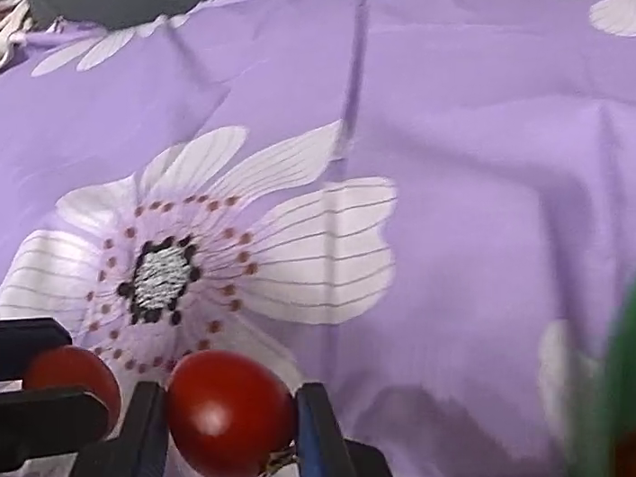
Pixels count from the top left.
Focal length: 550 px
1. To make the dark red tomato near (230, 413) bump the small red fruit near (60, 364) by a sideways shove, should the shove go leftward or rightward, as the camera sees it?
Leftward.
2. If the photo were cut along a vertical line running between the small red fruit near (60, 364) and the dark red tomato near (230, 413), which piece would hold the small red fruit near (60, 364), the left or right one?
Left.
